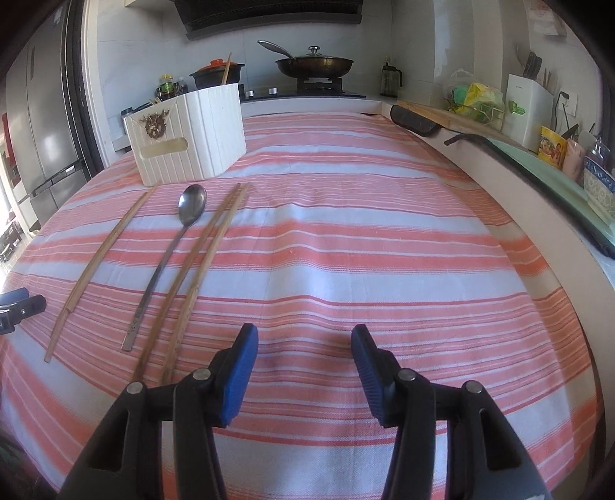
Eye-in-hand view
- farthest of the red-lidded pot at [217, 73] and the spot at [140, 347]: red-lidded pot at [217, 73]
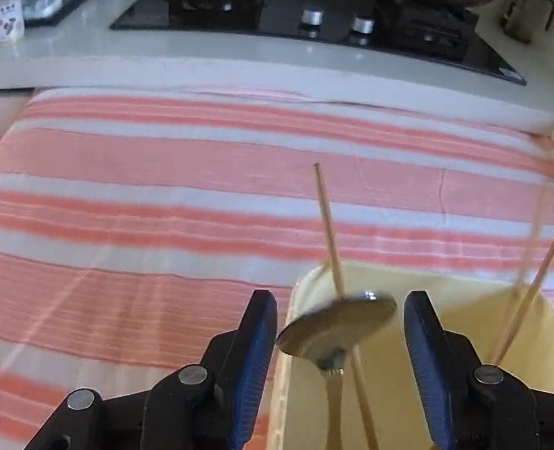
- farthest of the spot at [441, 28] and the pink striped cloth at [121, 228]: spot at [441, 28]
